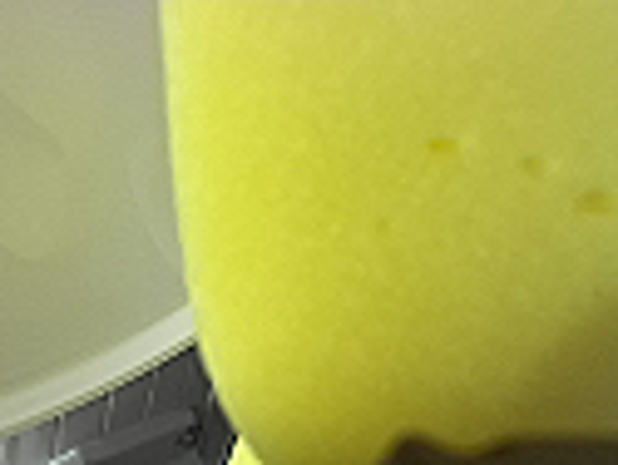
(1) Ranking point column 150, row 259 and point column 32, row 175 by distance from the camera, which comes out farther?
Options: point column 150, row 259 | point column 32, row 175
Solution: point column 150, row 259
